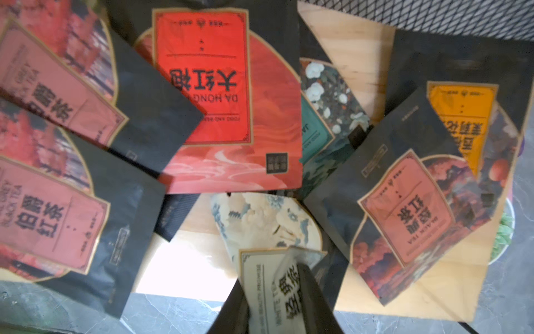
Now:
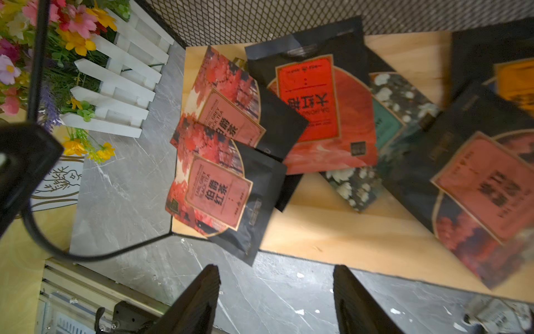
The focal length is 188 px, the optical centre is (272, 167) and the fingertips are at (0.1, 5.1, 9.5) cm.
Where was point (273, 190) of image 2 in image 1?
[144, 217]
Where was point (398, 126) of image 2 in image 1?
[327, 137]
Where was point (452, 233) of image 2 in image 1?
[365, 258]
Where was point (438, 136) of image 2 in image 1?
[374, 148]
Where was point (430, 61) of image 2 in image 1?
[368, 59]
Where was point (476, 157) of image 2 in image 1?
[403, 178]
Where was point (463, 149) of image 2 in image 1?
[393, 168]
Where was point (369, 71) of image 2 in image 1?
[301, 55]
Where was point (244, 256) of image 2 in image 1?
[106, 306]
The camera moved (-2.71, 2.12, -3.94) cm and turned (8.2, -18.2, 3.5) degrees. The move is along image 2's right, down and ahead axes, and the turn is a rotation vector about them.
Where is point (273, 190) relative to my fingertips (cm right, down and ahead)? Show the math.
In image 1: (144, 217)
Lens distortion: small
Without the rotation = (144, 217) rotated by (-8.2, 18.2, -3.5) degrees = (218, 243)
Shift in x = 218 - 273 = -55 px
Pixels from centre = 218 - 272 = -54 px
Depth = (focal length · move right - pixels from centre · move ahead) / shift = (188 · (-2.71) - (-54) · (-3.94)) / (-55) = (-509.48 - 212.76) / (-55) = -722.24 / (-55) = 13.1 cm
Right of the camera = (x - centre x) · depth / focal length = (273 - 272) · 13.1 / 188 = 0.1 cm
Down from the camera = (y - centre y) · depth / focal length = (190 - 167) · 13.1 / 188 = 1.6 cm
Offset = (right, down, depth) - fingertips = (0.1, 1.6, 13.1) - (0.1, 5.1, 9.5) = (0.0, -3.5, 3.6) cm
Would closing now pinch that exact spot? no
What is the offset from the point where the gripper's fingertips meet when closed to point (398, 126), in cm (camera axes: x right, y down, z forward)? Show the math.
In image 1: (327, 137)
Lens distortion: small
Without the rotation = (327, 137) rotated by (-8.2, 18.2, -3.5) degrees = (398, 156)
Shift in y = 156 - 126 = 30 px
Pixels from centre = 156 - 167 = -11 px
Depth = (focal length · move down - pixels from centre · move ahead) / shift = (188 · 2.12 - (-11) · (-3.94)) / 30 = (398.56 - 43.34) / 30 = 355.22 / 30 = 11.8 cm
Right of the camera ≈ 7.9 cm
Down from the camera ≈ -2.4 cm
Offset = (right, down, depth) - fingertips = (7.9, -2.4, 11.8) - (0.1, 5.1, 9.5) = (7.8, -7.5, 2.3) cm
Would closing now pinch that exact spot? no
